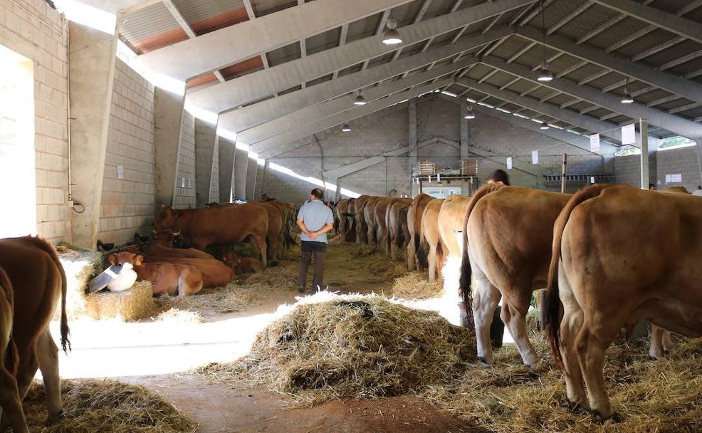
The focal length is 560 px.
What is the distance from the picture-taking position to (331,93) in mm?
20278

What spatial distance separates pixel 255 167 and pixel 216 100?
557 inches

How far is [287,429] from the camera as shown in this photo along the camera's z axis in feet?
13.2

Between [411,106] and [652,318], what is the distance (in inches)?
1248

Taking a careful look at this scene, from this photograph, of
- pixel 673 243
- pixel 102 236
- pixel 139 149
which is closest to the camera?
pixel 673 243

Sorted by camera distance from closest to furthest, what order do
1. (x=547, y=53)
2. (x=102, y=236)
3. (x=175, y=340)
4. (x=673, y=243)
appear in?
(x=673, y=243), (x=175, y=340), (x=102, y=236), (x=547, y=53)

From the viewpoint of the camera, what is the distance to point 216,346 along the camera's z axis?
6326 mm

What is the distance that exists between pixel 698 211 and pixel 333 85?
17.1m

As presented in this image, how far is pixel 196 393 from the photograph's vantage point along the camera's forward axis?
4.77 m

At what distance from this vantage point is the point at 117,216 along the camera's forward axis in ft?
34.0

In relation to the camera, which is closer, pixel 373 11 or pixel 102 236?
pixel 102 236

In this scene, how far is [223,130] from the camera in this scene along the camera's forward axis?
19475mm

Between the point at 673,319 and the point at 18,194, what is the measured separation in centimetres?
718

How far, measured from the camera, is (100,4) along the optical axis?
7.67 metres

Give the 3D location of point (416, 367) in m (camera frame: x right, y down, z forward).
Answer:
(0.59, 1.34, 5.06)

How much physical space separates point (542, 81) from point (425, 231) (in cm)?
1667

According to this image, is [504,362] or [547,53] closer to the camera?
[504,362]

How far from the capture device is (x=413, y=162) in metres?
34.6

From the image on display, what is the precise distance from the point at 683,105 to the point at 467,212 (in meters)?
23.2

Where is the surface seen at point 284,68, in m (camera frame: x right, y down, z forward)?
(-1.82, -4.03, 15.17)

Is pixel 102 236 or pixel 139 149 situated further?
pixel 139 149

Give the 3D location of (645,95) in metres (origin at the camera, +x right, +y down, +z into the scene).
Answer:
(12.57, -5.19, 23.96)

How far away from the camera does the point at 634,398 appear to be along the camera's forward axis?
398 cm
